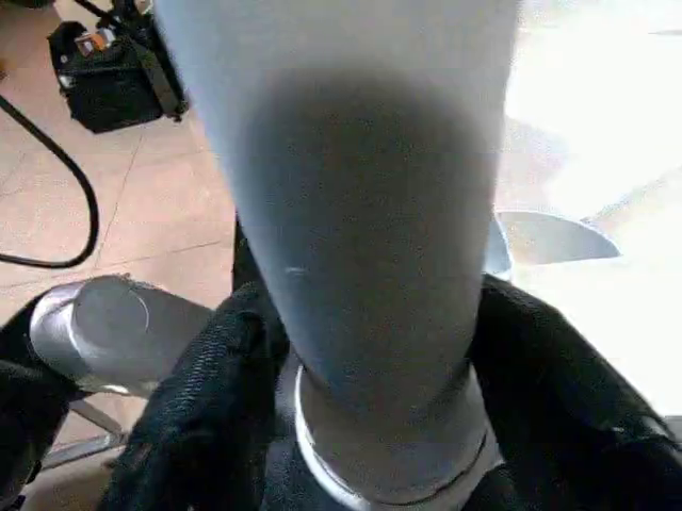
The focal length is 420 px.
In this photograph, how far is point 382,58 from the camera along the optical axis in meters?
0.043

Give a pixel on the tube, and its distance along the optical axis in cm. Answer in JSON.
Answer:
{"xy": [362, 212], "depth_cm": 5.4}

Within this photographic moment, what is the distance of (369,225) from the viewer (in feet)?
0.182

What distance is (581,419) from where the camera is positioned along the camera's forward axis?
2.43 inches

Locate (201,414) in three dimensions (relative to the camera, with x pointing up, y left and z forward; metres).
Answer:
(-0.023, 0.021, 0.063)

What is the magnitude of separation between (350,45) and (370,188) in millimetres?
16

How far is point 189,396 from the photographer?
0.064 meters

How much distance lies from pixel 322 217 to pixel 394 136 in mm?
14

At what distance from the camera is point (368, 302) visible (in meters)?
0.065

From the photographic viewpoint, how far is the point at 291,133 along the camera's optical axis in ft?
0.157

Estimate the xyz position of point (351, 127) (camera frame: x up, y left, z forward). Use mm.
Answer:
(15, -1, 47)

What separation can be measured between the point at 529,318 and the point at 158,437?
0.065 m

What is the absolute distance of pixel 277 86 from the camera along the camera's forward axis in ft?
0.148

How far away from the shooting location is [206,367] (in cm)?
6.9
